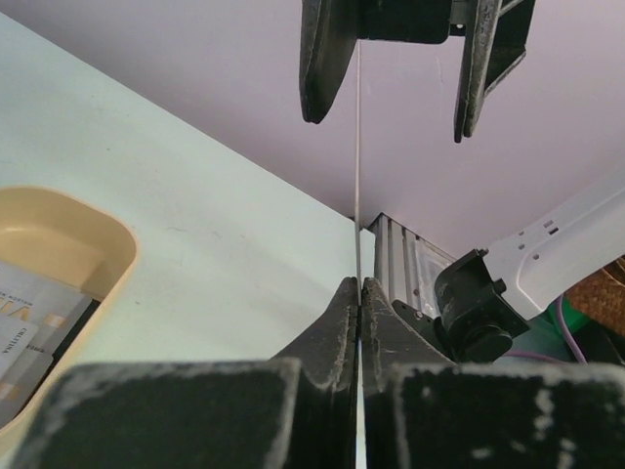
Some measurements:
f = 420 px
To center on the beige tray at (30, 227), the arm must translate left.
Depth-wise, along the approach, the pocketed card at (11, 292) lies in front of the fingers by 58 millimetres.
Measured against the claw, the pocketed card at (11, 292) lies left.
